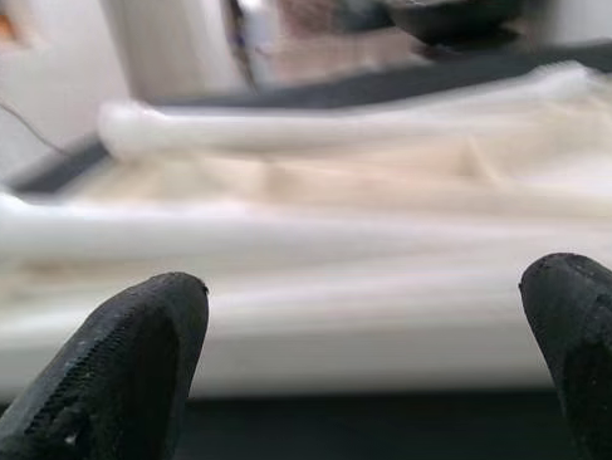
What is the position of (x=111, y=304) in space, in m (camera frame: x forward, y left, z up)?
(0.080, 0.030, -0.012)

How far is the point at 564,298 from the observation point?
0.08 meters

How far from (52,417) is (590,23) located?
1029mm

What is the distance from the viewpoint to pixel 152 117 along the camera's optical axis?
1.552 ft

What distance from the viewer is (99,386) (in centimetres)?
6.6

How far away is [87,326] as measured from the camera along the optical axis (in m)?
0.07

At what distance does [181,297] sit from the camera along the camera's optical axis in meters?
0.09

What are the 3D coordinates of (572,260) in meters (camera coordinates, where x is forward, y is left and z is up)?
(0.090, -0.048, -0.006)

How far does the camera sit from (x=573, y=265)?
0.09 m

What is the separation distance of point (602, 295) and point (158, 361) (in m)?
0.07

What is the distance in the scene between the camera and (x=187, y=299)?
9.2 cm

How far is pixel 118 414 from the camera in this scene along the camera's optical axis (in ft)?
0.22

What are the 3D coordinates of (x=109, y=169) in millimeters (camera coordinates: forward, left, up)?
(442, 169, 53)

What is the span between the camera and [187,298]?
93 millimetres
